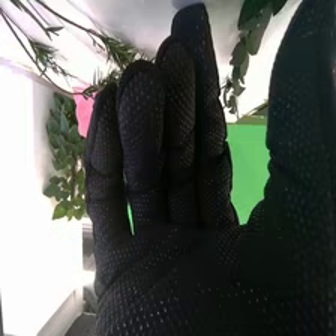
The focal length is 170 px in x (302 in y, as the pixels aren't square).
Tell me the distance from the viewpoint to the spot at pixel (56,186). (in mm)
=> 2440
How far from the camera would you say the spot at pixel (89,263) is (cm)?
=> 310.0
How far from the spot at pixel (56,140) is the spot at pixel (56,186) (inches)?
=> 15.0
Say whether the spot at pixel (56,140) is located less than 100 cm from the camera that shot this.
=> No.
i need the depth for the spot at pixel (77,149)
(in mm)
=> 2505
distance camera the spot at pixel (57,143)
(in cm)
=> 244.5
